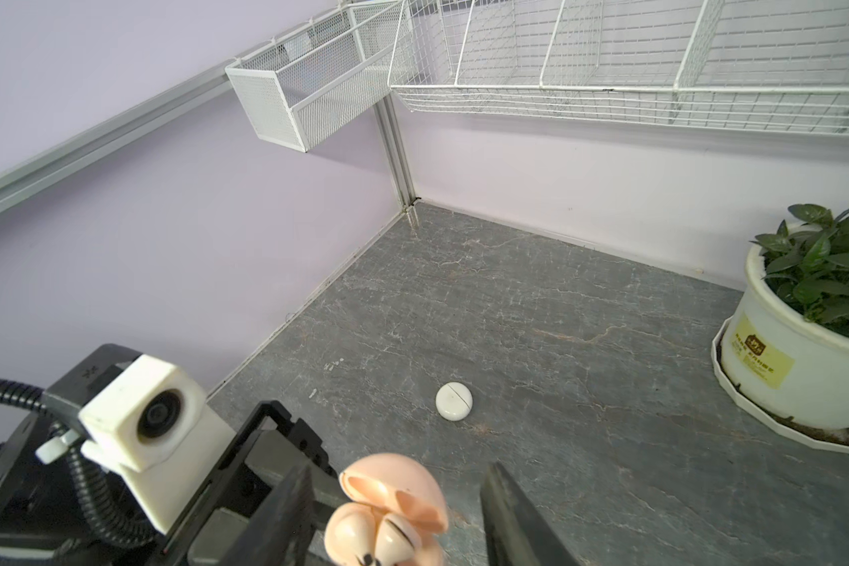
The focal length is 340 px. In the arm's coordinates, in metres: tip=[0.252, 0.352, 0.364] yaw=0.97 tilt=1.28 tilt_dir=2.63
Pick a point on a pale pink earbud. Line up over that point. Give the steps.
Pale pink earbud: pixel (398, 537)
Spot straight below the gripper: (430, 529)
Offset right in the picture ≈ -0.011 m
Offset up in the picture ≈ -0.002 m
Picture right, in the arm's axes = (cos(yaw), sin(yaw)) = (cos(0.97), sin(0.97)) = (0.565, 0.825)
Picture up, in the arm's axes = (-sin(yaw), cos(yaw)) = (-0.825, 0.565)
Move = offset right × picture right + offset up × picture up = -0.011 × (0.565, 0.825) + (-0.002) × (-0.825, 0.565) = (-0.005, -0.010) m
New position = tip + move = (0.252, 0.352) + (-0.005, -0.010) = (0.247, 0.342) m
Distance to move = √((-0.005)² + (-0.010)²) = 0.011 m
Lined up before moving (within 0.02 m)? 0.011 < 0.02, so yes
